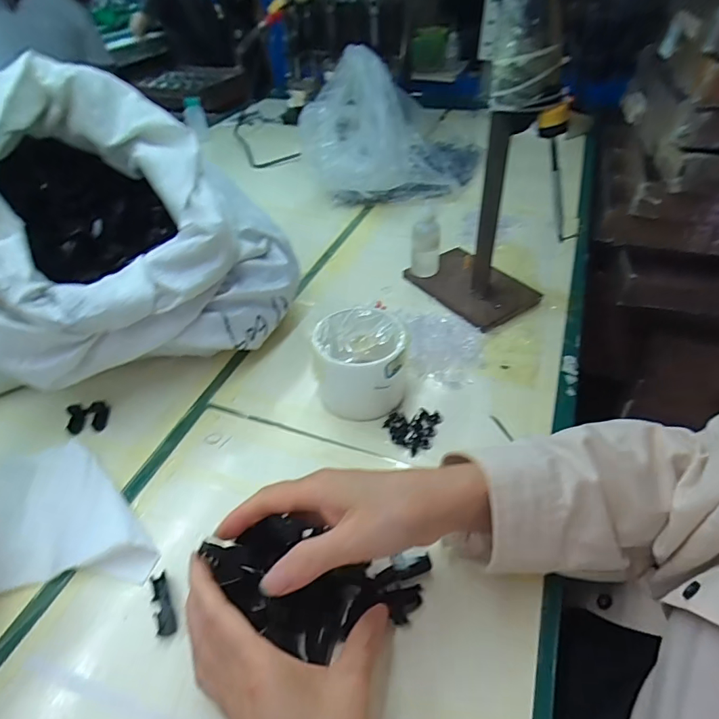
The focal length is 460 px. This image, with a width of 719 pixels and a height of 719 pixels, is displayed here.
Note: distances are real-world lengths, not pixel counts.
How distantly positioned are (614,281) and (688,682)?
66.3 cm

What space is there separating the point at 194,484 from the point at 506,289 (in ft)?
1.349

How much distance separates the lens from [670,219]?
67.4 centimetres

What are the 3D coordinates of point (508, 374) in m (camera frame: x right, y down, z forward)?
(0.154, 0.015, 0.473)

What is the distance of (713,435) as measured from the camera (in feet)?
1.006

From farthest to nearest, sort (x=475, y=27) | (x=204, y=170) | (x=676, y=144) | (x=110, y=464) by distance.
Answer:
(x=475, y=27) → (x=676, y=144) → (x=204, y=170) → (x=110, y=464)

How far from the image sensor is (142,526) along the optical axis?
0.357 meters

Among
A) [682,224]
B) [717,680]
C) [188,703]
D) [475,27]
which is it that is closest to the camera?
[717,680]

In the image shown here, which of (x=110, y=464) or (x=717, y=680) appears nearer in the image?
(x=717, y=680)

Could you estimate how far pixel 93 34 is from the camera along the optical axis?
202.8 centimetres

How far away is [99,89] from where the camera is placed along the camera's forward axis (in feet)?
1.545

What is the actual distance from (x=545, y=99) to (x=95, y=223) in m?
0.510

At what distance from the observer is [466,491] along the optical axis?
27.0cm

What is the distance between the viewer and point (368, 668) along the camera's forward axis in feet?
0.803

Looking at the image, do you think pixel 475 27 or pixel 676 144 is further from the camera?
pixel 475 27

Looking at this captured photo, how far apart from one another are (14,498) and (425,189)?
0.694m

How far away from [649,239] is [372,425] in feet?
1.859

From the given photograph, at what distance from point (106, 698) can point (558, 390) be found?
0.432m

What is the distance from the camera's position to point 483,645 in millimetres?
296

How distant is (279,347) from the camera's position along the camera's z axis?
0.525 metres

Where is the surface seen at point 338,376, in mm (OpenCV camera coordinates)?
(-18, 14, 398)

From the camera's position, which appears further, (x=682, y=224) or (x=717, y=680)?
(x=682, y=224)

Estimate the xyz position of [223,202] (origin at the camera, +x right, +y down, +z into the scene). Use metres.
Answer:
(-0.144, -0.167, 0.485)
